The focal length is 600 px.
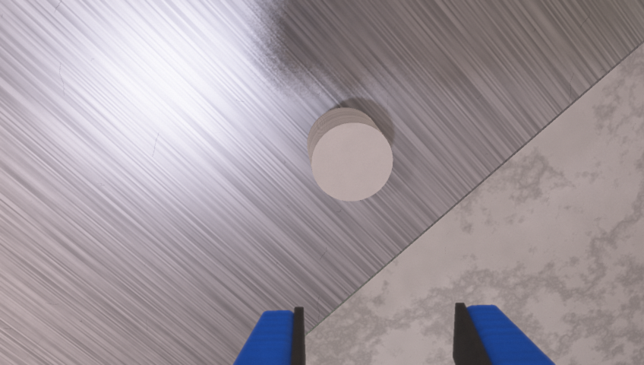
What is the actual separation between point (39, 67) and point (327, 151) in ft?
0.402

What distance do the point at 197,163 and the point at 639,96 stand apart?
2.931 feet

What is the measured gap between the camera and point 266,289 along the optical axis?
0.936 ft

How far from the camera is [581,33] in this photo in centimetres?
25.9

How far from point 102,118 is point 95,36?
3.3 centimetres

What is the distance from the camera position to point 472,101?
10.40 inches

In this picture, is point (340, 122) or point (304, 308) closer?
point (340, 122)

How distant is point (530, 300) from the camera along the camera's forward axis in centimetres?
105.5

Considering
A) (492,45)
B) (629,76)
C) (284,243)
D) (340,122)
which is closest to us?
(340,122)

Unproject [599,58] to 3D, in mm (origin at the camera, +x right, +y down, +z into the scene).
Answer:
(122, -54, 263)

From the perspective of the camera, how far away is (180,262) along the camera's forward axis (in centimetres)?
27.7

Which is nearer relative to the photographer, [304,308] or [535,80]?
[535,80]

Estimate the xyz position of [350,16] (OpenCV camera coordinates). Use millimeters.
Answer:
(12, -69, 248)

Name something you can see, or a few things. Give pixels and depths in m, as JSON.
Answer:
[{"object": "cylinder", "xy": [348, 154], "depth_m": 0.237}]

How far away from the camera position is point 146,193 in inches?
10.44

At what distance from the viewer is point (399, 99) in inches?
10.29

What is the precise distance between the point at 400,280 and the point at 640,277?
1.412ft

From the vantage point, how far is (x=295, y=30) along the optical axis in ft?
0.814
